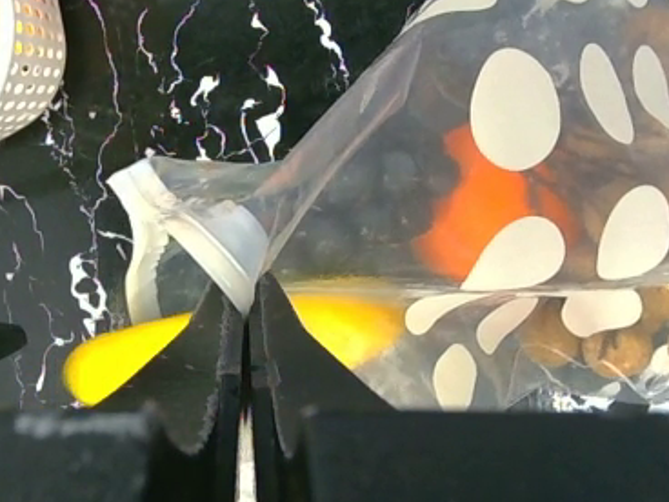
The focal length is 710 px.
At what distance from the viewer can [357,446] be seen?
0.034m

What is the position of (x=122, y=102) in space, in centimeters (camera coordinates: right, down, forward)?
(-13.3, -9.3, 42.9)

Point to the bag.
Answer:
(575, 115)

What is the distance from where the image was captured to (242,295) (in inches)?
5.06

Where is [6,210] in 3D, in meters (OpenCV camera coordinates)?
(-0.222, -0.027, 0.460)

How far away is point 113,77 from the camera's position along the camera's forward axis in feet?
1.411

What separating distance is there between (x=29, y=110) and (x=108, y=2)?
84 mm

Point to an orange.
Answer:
(473, 206)

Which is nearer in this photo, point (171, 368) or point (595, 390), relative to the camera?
point (171, 368)

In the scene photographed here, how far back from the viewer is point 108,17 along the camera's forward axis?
42.7 centimetres

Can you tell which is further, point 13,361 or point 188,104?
point 13,361

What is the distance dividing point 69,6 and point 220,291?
0.377m

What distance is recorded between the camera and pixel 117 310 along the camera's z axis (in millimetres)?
442

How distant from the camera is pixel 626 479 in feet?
0.113

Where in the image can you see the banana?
(120,355)

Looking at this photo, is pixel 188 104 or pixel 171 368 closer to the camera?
pixel 171 368

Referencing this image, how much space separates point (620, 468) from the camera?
35 mm

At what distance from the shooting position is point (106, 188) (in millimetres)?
437

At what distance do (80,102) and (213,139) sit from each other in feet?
0.321

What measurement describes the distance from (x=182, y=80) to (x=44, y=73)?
8.3 centimetres
